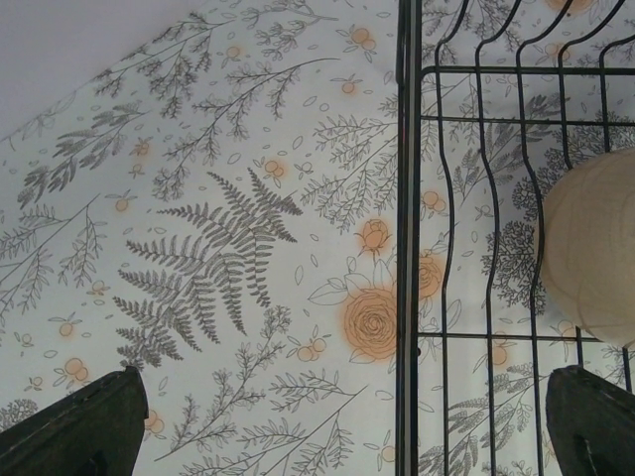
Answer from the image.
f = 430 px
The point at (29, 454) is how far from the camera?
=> 64 mm
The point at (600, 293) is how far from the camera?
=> 206 mm
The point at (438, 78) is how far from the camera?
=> 297 mm
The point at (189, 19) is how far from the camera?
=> 323 mm
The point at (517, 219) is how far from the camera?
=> 276 mm
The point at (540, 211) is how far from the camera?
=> 253 mm
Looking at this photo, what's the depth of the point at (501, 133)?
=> 288 mm
